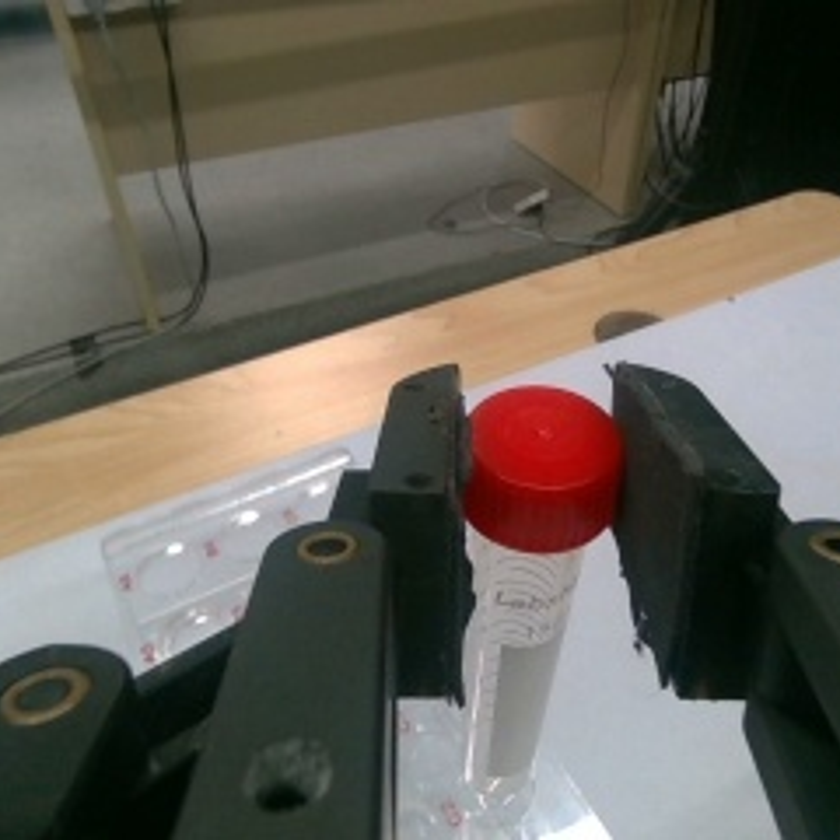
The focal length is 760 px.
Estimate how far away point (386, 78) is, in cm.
144.1
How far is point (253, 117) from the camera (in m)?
1.375
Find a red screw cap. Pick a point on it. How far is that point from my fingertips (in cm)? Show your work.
Where the fingertips would meet: at (525, 433), depth: about 11.2 cm
Red screw cap: at (547, 446), depth: about 9.0 cm
Forward = object depth - fingertip depth = 9.0 - 11.2 = -2.2 cm
Right of the fingertips: about 0.1 cm
Down from the fingertips: about 0.1 cm
Total distance = sqrt(forward^2 + right^2 + down^2) = sqrt((-2.2)^2 + 0.1^2 + 0.1^2) = 2.2 cm
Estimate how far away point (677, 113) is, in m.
1.725
